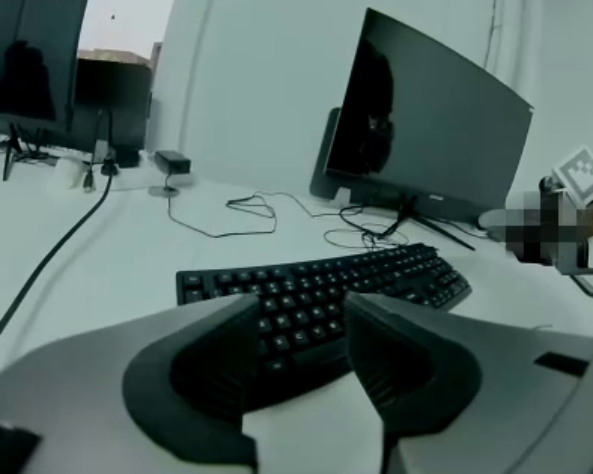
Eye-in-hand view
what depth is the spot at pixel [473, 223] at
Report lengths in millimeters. 747
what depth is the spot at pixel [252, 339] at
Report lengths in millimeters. 114
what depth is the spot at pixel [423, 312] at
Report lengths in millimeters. 87
